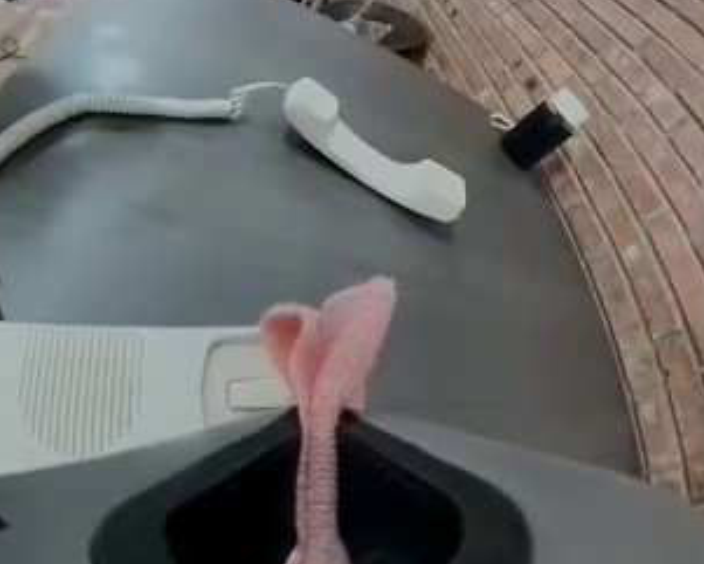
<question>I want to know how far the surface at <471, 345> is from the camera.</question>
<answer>about 0.322 m</answer>
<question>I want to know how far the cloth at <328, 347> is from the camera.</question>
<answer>about 0.113 m</answer>
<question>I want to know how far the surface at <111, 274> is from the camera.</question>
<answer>about 0.175 m</answer>
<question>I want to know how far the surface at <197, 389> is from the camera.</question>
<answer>about 0.131 m</answer>
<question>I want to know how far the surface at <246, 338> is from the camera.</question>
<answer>about 0.148 m</answer>
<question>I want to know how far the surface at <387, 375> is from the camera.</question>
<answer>about 0.256 m</answer>
